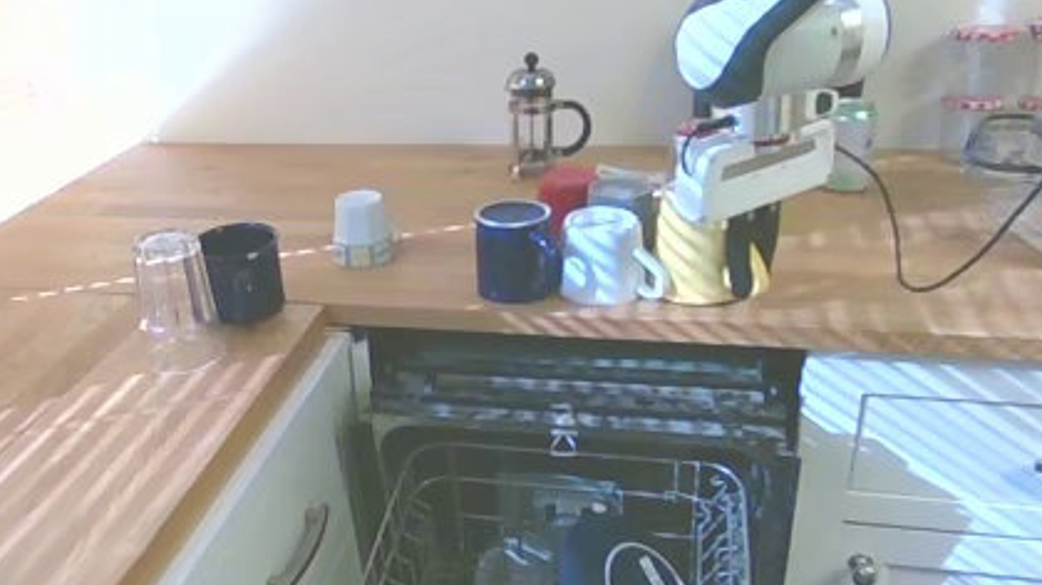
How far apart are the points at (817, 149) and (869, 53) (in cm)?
19.2
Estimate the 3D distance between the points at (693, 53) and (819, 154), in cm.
27.0
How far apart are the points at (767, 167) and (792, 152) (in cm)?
3.9
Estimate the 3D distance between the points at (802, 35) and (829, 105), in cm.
19.7
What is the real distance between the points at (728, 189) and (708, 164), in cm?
4.1
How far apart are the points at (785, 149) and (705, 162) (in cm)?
11.3
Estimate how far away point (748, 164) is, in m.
0.946
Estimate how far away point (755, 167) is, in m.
0.952
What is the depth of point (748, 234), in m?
0.980
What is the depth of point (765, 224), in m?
0.990
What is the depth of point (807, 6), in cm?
71.7
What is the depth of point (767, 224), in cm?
99.2
